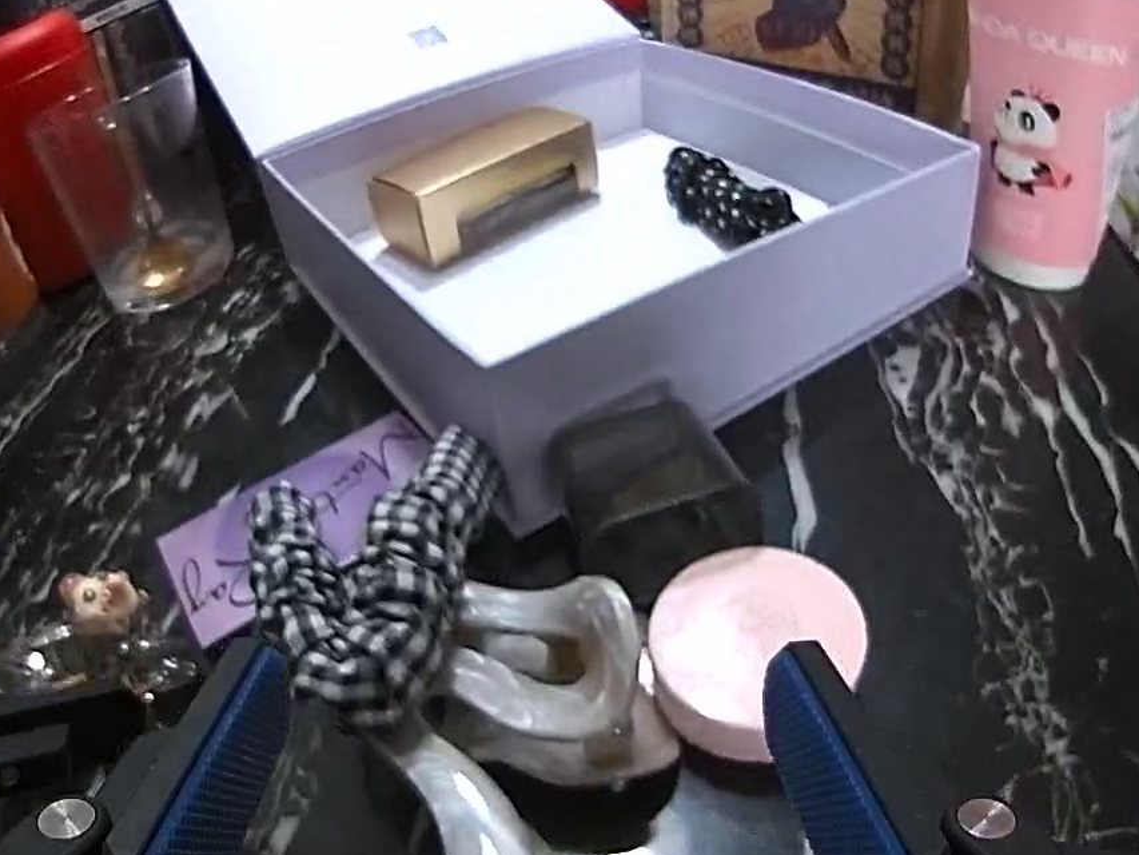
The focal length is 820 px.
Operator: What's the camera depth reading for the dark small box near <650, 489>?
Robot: approx. 19.2 cm
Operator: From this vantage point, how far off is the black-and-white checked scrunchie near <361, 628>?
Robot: approx. 14.7 cm
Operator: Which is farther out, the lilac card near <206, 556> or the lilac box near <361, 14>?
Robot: the lilac box
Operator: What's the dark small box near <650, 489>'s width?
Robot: approx. 4.2 cm
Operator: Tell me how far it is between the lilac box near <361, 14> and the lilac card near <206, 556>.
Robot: approx. 32.2 cm
